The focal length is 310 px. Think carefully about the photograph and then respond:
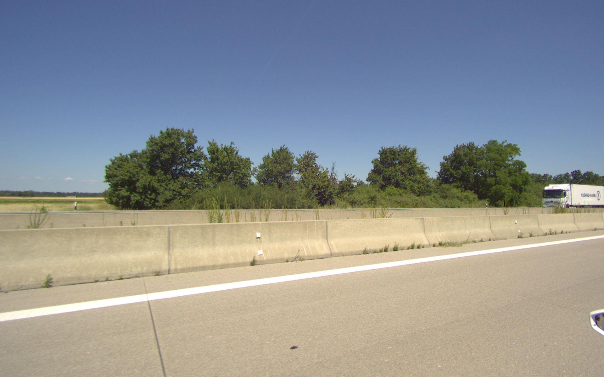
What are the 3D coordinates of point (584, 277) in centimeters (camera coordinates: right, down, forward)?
(518, 154, 573)

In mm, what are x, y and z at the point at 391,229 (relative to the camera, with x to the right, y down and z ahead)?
(2426, 1032, 8581)

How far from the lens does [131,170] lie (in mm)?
28838

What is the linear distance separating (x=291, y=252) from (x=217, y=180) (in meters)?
30.0

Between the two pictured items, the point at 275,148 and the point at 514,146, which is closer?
the point at 275,148

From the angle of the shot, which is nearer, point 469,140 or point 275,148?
point 275,148

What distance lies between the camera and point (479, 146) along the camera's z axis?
63535 mm

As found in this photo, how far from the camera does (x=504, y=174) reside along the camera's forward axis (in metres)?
54.1

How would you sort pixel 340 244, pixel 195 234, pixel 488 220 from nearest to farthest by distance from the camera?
pixel 195 234, pixel 340 244, pixel 488 220

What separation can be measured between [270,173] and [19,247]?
3659 centimetres

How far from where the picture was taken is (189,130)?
32.7 metres

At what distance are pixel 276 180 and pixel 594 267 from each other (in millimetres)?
36304

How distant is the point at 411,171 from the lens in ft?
171

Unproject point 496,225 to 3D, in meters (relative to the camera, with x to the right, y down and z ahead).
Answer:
(7.00, 1.22, 11.28)

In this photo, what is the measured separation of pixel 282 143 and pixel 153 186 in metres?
19.5

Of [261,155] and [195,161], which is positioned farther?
[261,155]

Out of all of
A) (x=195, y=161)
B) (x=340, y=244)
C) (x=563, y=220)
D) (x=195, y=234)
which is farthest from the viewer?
(x=195, y=161)

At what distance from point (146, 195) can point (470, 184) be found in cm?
5385

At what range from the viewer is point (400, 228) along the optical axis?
8.76 metres

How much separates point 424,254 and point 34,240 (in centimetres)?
762

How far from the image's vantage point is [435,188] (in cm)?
5350

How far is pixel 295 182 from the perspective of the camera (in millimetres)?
34440

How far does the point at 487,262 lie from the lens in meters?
6.85
